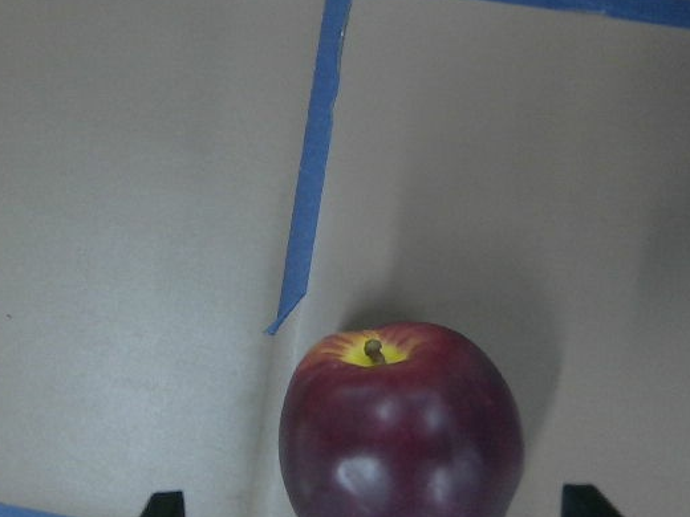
Tell me the distance from the camera to the point at (506, 186). No need to be exact. approximately 231 millimeters
What distance separates the point at (454, 146) from the camera? No need to be exact. approximately 230 millimeters
If you measured straight from the apple at (400, 452) to the point at (134, 488) with a ruler, what would you get? No need to be exact. approximately 132 millimeters
Which has the larger depth value, the apple at (400, 452) or the point at (134, 488)? the point at (134, 488)
Measure how far the point at (506, 186) and the point at (98, 439) are from each other. No need to be exact. approximately 193 millimeters
